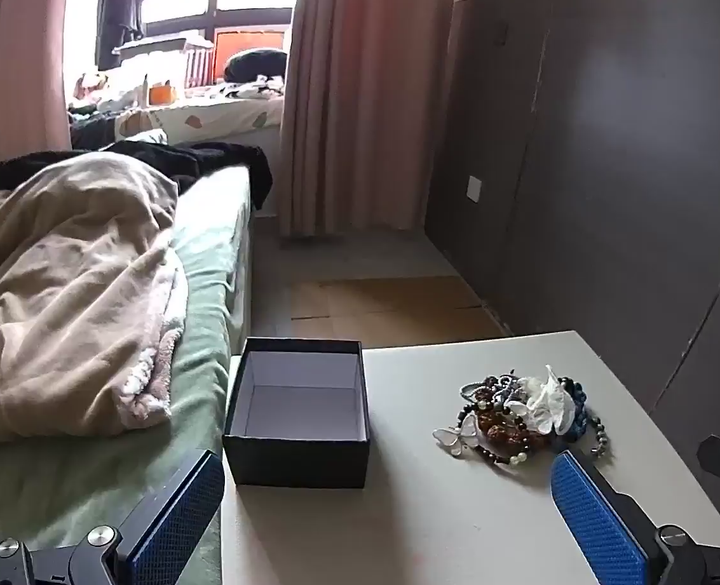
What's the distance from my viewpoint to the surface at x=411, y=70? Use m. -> 1.43 metres from the camera.
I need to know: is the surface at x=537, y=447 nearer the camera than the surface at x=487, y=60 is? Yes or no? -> yes
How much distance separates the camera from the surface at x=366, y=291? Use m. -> The surface at x=366, y=291 sits about 1.42 metres away.
